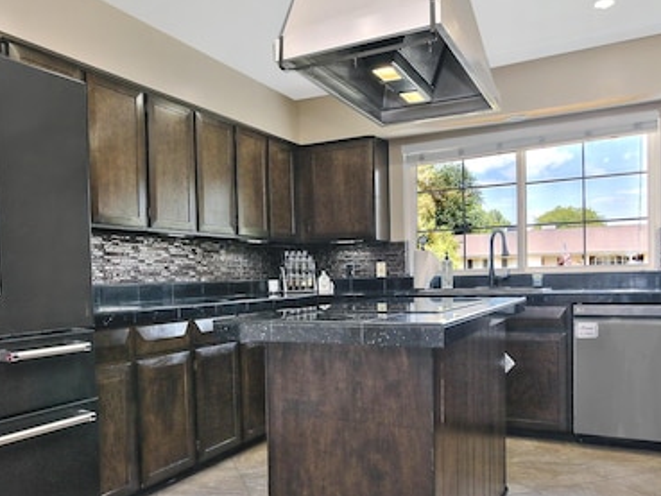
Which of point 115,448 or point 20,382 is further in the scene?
point 115,448

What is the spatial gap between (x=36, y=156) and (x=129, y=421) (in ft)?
4.31

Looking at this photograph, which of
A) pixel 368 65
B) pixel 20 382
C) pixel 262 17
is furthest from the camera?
pixel 262 17

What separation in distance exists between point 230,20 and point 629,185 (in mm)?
2933

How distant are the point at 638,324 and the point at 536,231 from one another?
4.06ft

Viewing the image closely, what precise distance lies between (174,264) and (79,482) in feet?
6.76

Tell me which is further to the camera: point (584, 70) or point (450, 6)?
point (584, 70)

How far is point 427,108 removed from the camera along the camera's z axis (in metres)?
2.85

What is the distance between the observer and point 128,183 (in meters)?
3.26

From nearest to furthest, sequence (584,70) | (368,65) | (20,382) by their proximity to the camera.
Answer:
(20,382) → (368,65) → (584,70)

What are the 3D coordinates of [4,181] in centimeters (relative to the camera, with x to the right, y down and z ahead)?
(-109, -22, 196)

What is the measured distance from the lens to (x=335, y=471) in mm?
1892

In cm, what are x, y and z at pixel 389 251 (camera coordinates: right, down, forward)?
(50, 4, 510)

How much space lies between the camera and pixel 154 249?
385cm

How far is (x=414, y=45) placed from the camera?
2212 mm

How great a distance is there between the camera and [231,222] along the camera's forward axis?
417cm

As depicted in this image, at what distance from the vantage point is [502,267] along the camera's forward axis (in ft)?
15.3

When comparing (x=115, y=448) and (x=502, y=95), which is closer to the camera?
(x=115, y=448)

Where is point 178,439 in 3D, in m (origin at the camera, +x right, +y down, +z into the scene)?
(-0.80, 1.00, 3.01)

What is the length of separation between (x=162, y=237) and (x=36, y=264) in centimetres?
185

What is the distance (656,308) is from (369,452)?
8.04 ft

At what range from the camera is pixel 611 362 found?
359 cm

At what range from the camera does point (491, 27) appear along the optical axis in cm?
373
